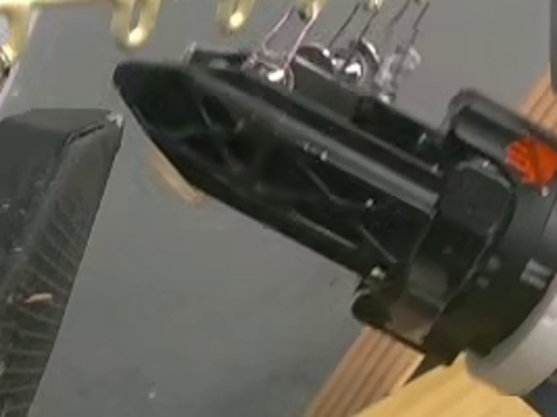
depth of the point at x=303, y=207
17.3 cm
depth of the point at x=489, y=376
18.4 cm
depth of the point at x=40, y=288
7.4 cm
